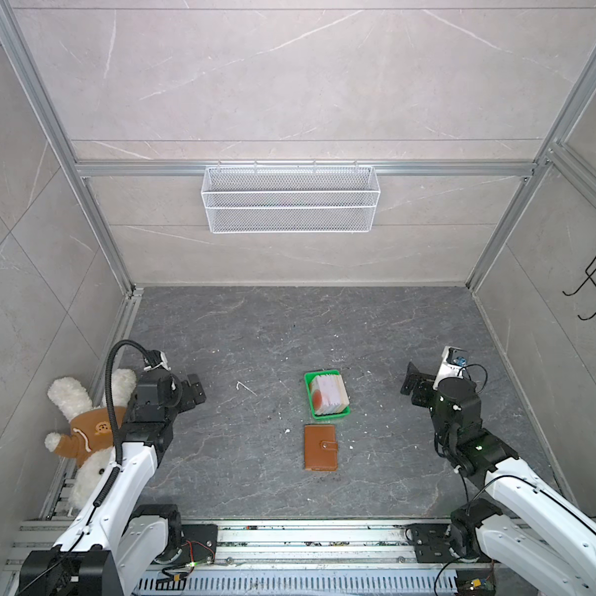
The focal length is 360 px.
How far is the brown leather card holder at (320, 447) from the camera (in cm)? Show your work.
Real size ≈ 11.0 cm
Edges: (320, 423), (320, 471)
Size in pixels = 471 - 423 = 48 px
Depth = focal length · real size / size in pixels = 360 · 11.0 / 48 = 82.5 cm
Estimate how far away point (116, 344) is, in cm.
64.1
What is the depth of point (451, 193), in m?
1.01
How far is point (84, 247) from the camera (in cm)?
102.0
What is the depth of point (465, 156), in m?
0.93
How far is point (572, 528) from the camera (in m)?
0.47
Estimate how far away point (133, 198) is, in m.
1.01
